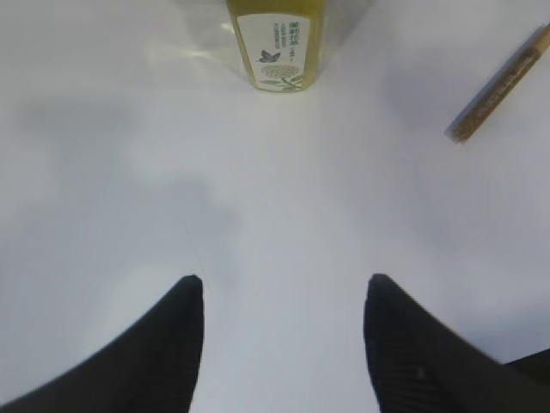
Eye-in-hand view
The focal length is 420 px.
Input: Which direction, right or left, gets the gold glue pen seen at column 474, row 116 over to the bottle seen at column 278, row 32?
Output: Left.
Input: To get the gold glue pen seen at column 474, row 116 onto the bottle seen at column 278, row 32, is the required image direction down or up?
Output: Up.
